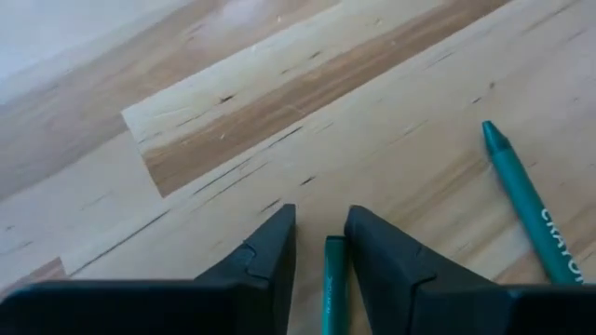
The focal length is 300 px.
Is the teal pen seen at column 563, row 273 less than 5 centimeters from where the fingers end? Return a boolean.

False

